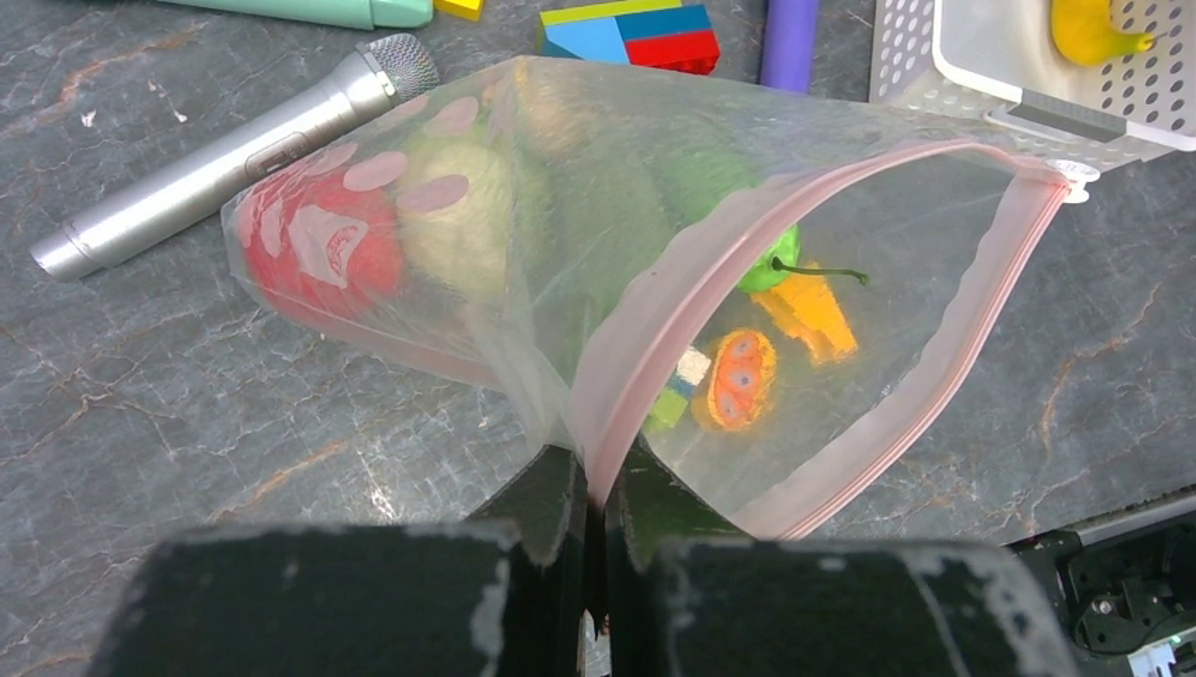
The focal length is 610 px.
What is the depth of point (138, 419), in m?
0.330
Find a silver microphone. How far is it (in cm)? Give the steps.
Pixel: (384, 76)
Opposite edges: (42, 267), (425, 50)
Size in pixels = sqrt((425 - 42)**2 + (267 - 50)**2) = 440 px
Actual size ~ 23.1 cm
Distance = focal length * actual size / size in pixels = 610 * 23.1 / 440 = 32.0 cm
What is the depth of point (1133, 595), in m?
0.421
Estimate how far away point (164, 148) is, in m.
0.355
